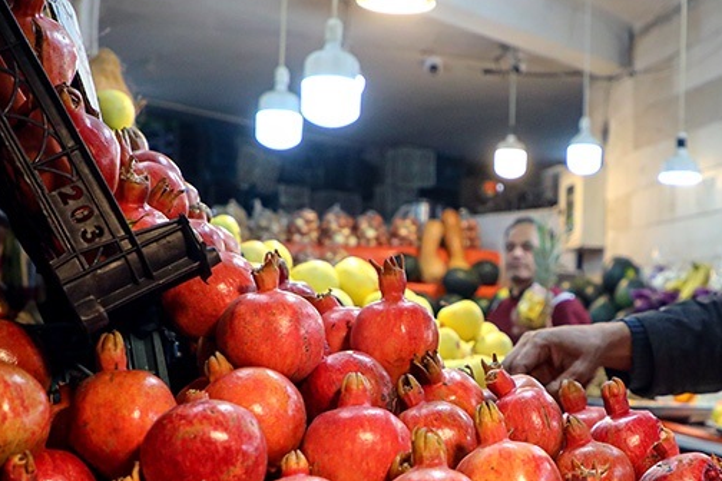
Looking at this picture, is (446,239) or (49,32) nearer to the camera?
(49,32)

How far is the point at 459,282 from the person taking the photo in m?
7.73

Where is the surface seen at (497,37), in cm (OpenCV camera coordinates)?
(136, -198, 1001)

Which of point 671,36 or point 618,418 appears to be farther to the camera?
point 671,36

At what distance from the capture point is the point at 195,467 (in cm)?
103

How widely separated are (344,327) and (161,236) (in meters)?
0.33

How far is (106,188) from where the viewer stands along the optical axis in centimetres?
123

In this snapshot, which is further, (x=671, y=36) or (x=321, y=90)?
(x=671, y=36)

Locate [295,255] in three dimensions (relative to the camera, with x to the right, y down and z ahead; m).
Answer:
(-0.47, 0.12, 7.83)

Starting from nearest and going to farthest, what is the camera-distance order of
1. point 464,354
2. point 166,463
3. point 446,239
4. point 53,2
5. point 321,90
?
point 166,463 → point 53,2 → point 464,354 → point 321,90 → point 446,239

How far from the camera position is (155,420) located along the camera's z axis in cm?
112

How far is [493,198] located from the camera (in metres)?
16.0

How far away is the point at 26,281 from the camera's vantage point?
3.06 m

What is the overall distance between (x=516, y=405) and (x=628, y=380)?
3.72 feet

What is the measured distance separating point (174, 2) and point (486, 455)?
33.8ft

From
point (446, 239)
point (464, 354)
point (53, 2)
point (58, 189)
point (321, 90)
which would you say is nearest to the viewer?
point (58, 189)

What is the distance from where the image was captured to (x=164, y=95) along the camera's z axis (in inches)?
574

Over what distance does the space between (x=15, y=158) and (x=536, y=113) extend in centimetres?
1316

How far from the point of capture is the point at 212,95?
14.4 meters

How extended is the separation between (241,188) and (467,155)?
155 inches

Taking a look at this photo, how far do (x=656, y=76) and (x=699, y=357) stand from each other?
8.30 m

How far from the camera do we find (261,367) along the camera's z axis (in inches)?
48.7

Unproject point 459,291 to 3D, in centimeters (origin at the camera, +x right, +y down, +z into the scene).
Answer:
(76, 39, 775)
